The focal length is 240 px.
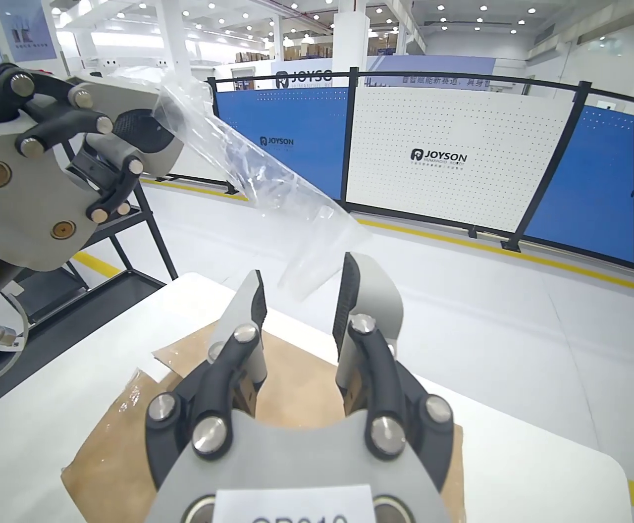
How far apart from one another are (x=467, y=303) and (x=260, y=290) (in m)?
1.567

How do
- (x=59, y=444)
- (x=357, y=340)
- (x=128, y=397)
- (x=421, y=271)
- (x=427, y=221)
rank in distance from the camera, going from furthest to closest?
(x=427, y=221) > (x=421, y=271) > (x=59, y=444) > (x=128, y=397) > (x=357, y=340)

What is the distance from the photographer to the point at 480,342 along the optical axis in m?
1.128

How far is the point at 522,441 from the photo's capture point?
1.099 feet

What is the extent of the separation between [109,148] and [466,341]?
1.406 metres

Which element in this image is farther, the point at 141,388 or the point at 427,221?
the point at 427,221

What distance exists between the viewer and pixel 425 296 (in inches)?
54.83

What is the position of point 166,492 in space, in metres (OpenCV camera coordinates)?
(-0.031, 0.051, 0.049)

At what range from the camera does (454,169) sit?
1.849m

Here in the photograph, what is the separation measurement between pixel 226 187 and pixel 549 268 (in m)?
3.045

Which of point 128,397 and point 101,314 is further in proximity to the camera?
point 101,314

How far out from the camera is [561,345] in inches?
43.03

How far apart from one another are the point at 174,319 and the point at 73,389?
0.208m

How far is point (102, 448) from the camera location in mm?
200

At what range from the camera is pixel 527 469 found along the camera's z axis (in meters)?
0.305

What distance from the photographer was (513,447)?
1.080ft

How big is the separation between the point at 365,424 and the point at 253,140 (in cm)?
273.1

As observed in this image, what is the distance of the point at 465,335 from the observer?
116.6 centimetres

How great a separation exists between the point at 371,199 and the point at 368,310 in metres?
2.358

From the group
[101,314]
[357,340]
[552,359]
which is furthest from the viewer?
[552,359]

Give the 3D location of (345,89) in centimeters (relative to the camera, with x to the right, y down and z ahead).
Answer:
(29.3, -138.9, 191.2)

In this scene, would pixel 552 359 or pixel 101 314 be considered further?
pixel 552 359

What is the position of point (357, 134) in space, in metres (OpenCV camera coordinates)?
(0.414, -1.085, 2.063)
